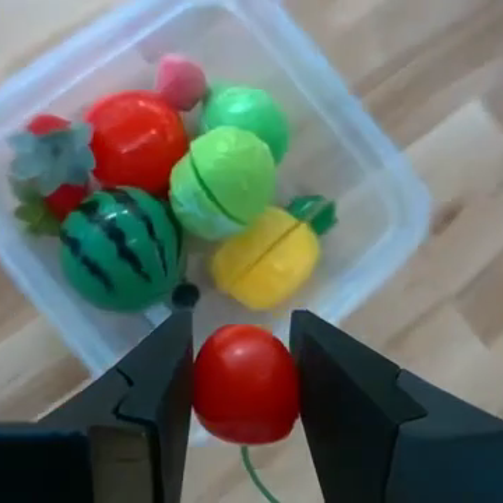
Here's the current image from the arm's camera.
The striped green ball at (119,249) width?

approx. 0.055 meters

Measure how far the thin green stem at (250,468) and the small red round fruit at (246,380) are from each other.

approx. 0.190 meters

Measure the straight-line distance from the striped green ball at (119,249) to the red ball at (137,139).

approx. 0.059 meters

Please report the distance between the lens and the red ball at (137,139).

approx. 0.218 meters

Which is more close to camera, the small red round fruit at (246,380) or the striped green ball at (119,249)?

the small red round fruit

